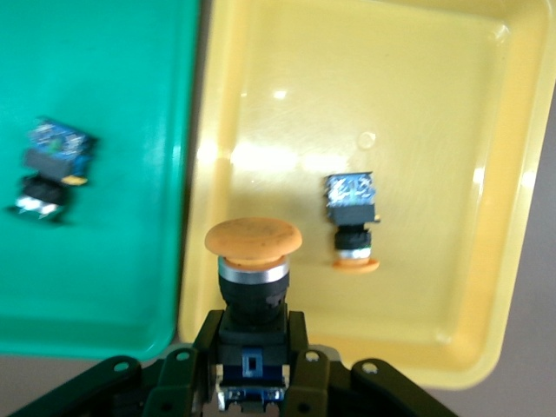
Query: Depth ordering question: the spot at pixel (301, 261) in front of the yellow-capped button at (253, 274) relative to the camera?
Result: No
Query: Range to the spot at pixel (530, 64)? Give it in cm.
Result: The spot at pixel (530, 64) sits about 26.4 centimeters away.
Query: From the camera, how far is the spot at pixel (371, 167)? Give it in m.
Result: 0.285 meters from the camera.
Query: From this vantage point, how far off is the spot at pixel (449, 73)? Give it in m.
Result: Its depth is about 0.280 meters.
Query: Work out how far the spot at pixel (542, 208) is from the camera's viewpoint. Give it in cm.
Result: Roughly 29.7 centimeters.
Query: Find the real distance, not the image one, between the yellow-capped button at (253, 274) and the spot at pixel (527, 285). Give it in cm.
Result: 29.7 centimeters
